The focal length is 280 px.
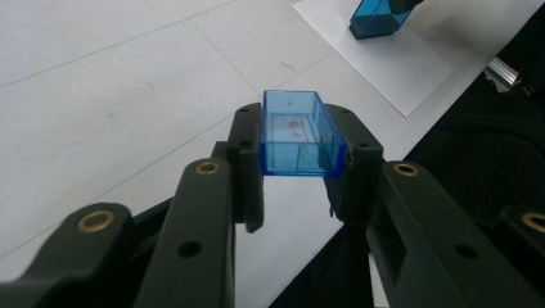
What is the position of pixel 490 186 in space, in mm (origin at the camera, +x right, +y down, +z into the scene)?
(185, 28, 236)

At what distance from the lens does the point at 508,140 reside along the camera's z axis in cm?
24.8

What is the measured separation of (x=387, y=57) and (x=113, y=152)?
0.821ft

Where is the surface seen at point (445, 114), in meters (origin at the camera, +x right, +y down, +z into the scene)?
(0.171, -0.039, 0.274)

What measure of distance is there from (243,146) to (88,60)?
0.548ft

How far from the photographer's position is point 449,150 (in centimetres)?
25.0

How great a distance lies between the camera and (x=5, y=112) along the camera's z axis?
16.2 cm

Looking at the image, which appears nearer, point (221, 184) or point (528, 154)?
point (221, 184)

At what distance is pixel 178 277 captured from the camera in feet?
0.156

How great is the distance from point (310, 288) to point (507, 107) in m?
0.292

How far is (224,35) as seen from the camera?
0.230 meters

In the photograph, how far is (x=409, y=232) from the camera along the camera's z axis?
0.063m

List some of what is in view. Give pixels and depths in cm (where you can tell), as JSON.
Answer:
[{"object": "stamp", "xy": [378, 17], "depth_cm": 25.0}, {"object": "paper", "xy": [400, 66], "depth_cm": 27.0}, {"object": "clear blue plastic cap", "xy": [298, 136]}]

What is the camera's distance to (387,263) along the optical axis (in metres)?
0.075

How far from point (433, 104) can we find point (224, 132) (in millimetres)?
199

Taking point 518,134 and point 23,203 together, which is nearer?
point 23,203

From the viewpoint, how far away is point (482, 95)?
316mm

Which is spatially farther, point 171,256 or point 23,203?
point 23,203
